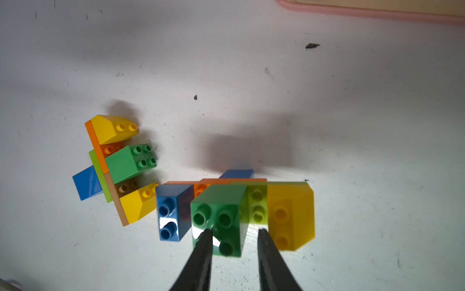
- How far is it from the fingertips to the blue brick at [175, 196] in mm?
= 48
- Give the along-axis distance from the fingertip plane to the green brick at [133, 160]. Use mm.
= 96
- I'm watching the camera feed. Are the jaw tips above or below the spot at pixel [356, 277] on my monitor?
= above
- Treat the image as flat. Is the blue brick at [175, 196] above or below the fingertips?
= above
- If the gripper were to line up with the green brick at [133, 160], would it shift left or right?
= left
